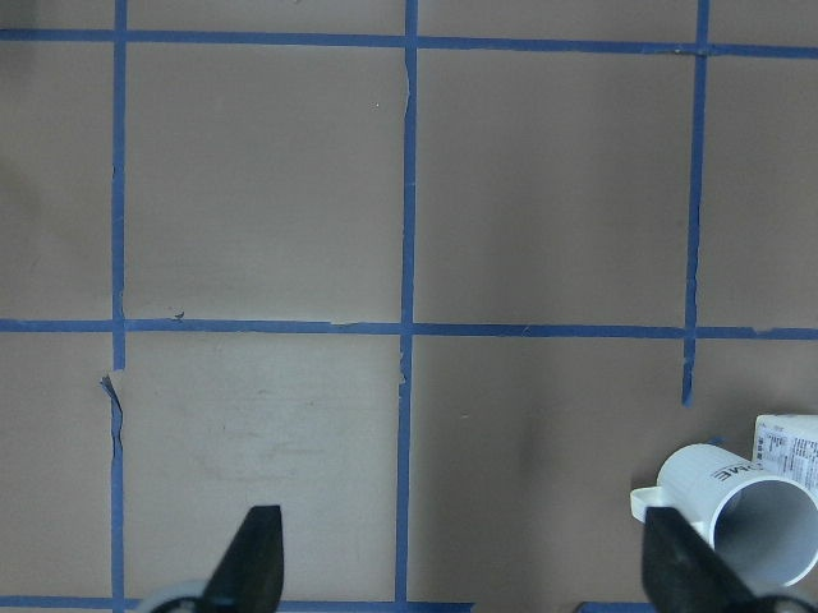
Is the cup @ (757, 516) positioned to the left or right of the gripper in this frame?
Right, that's it.

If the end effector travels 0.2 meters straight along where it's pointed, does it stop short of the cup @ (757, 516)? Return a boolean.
true

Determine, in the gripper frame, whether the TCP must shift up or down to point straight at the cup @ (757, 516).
It's down.

